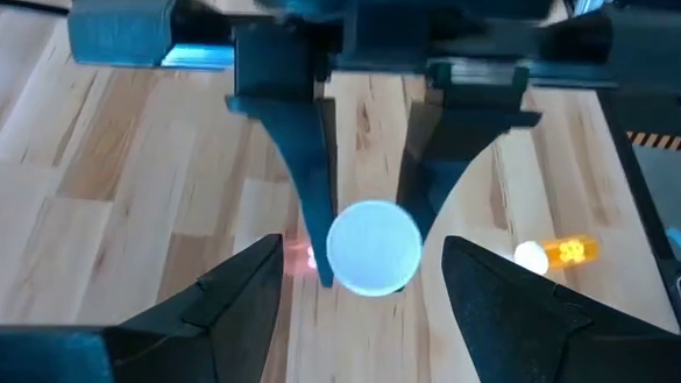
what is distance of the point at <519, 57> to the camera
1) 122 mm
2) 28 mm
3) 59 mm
1) 122 mm
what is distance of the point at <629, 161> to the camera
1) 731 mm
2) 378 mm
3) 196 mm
2) 378 mm
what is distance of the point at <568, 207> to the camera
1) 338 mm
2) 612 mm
1) 338 mm
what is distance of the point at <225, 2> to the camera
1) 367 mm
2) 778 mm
1) 367 mm
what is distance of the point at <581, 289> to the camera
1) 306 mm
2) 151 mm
1) 306 mm
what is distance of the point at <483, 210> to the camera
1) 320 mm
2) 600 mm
1) 320 mm
